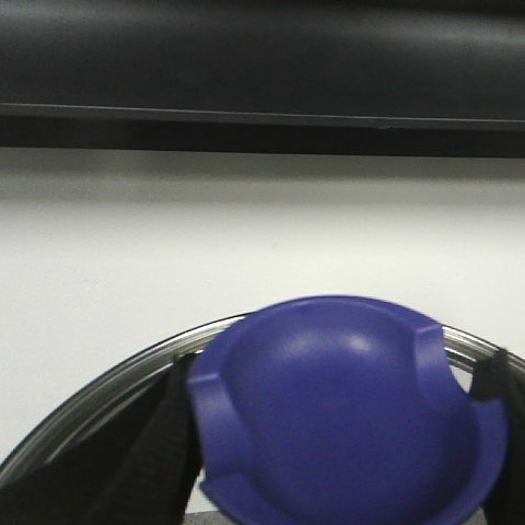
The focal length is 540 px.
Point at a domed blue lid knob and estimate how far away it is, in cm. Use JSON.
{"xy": [336, 420], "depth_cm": 11.0}
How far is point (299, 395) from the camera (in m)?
0.11
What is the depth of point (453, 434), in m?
0.10
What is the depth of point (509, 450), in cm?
9.2
